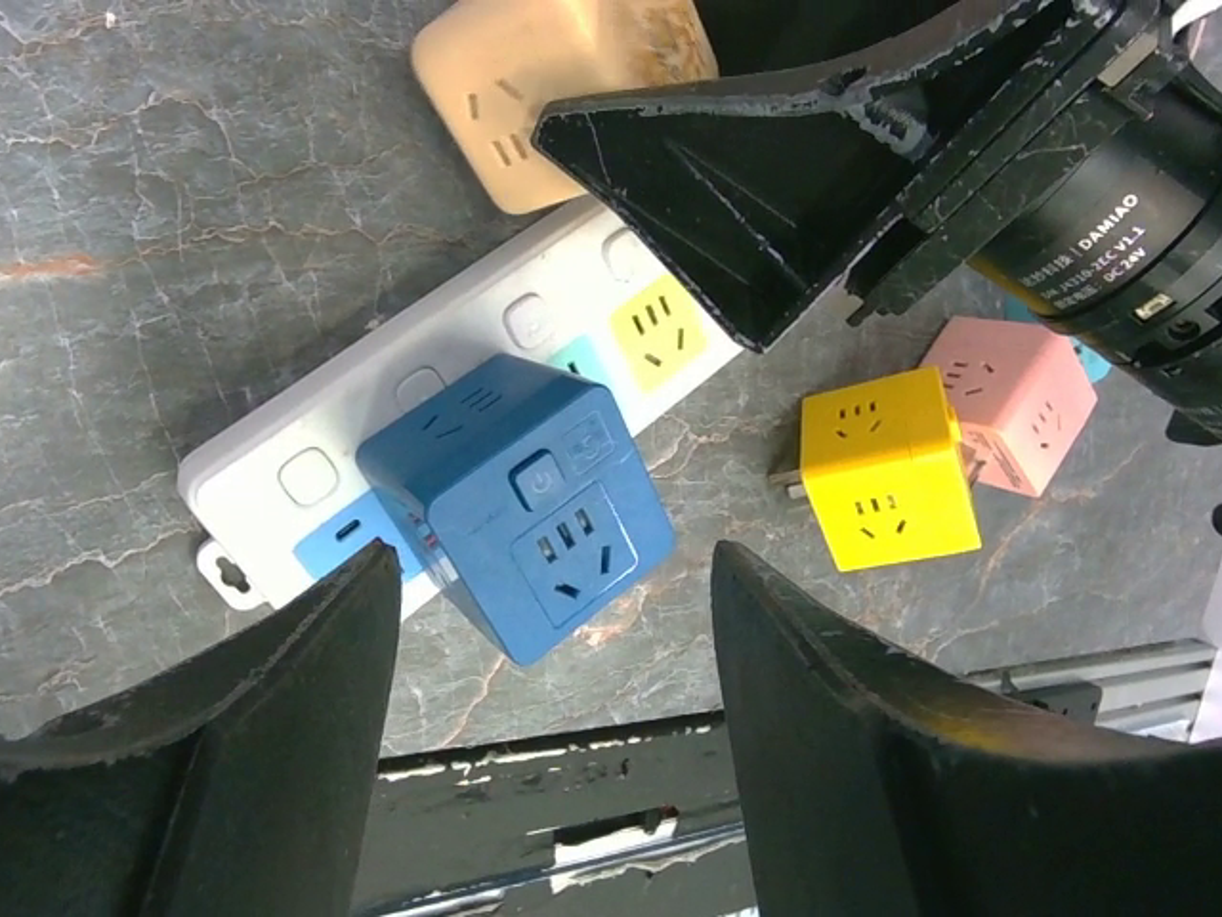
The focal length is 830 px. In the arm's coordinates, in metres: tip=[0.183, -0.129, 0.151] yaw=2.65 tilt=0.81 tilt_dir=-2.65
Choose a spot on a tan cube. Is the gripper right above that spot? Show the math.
Tan cube: pixel (512, 56)
Where the gripper would land: (423, 484)
Gap right in the picture ≈ 0.033 m
Gap up in the picture ≈ 0.104 m
Picture right, in the arm's axes = (cos(yaw), sin(yaw)) = (cos(2.65), sin(2.65)) = (-0.882, 0.472)
Picture up, in the arm's axes = (-sin(yaw), cos(yaw)) = (-0.472, -0.882)
Move = gap right * picture right + gap up * picture up = 0.033 * (-0.882, 0.472) + 0.104 * (-0.472, -0.882) = (-0.078, -0.076) m
Goal = tip + move = (0.183, -0.129) + (-0.078, -0.076) = (0.105, -0.205) m
Distance to move = sqrt((-0.078)^2 + (-0.076)^2) = 0.109 m
Lined up (within 0.02 m)? 0.109 >= 0.02, so no
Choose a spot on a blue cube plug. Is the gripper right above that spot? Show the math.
Blue cube plug: pixel (506, 476)
Where the gripper would land: (423, 484)
Gap right in the picture ≈ 0.018 m
Gap up in the picture ≈ 0.002 m
Picture right, in the arm's axes = (cos(yaw), sin(yaw)) = (cos(2.65), sin(2.65)) = (-0.882, 0.472)
Picture up, in the arm's axes = (-sin(yaw), cos(yaw)) = (-0.472, -0.882)
Move = gap right * picture right + gap up * picture up = 0.018 * (-0.882, 0.472) + 0.002 * (-0.472, -0.882) = (-0.017, 0.007) m
Goal = tip + move = (0.183, -0.129) + (-0.017, 0.007) = (0.166, -0.122) m
Distance to move = sqrt((-0.017)^2 + 0.007^2) = 0.018 m
Lined up (within 0.02 m)? 0.018 < 0.02, so yes
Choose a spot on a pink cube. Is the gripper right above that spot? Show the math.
Pink cube: pixel (1018, 386)
Where the gripper would land: (423, 484)
Gap right in the picture ≈ 0.288 m
Gap up in the picture ≈ 0.000 m
Picture right, in the arm's axes = (cos(yaw), sin(yaw)) = (cos(2.65), sin(2.65)) = (-0.882, 0.472)
Picture up, in the arm's axes = (-sin(yaw), cos(yaw)) = (-0.472, -0.882)
Move = gap right * picture right + gap up * picture up = 0.288 * (-0.882, 0.472) + 0.000 * (-0.472, -0.882) = (-0.254, 0.136) m
Goal = tip + move = (0.183, -0.129) + (-0.254, 0.136) = (-0.071, 0.007) m
Distance to move = sqrt((-0.254)^2 + 0.136^2) = 0.288 m
Lined up (within 0.02 m)? 0.288 >= 0.02, so no
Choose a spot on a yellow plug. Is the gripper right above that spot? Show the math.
Yellow plug: pixel (884, 467)
Where the gripper would land: (423, 484)
Gap right in the picture ≈ 0.197 m
Gap up in the picture ≈ -0.025 m, after correcting for the viewing angle (in raw pixels, the point is above the landing spot)
Picture right, in the arm's axes = (cos(yaw), sin(yaw)) = (cos(2.65), sin(2.65)) = (-0.882, 0.472)
Picture up, in the arm's axes = (-sin(yaw), cos(yaw)) = (-0.472, -0.882)
Move = gap right * picture right + gap up * picture up = 0.197 * (-0.882, 0.472) + (-0.025) * (-0.472, -0.882) = (-0.162, 0.115) m
Goal = tip + move = (0.183, -0.129) + (-0.162, 0.115) = (0.021, -0.014) m
Distance to move = sqrt((-0.162)^2 + 0.115^2) = 0.199 m
Lined up (within 0.02 m)? 0.199 >= 0.02, so no
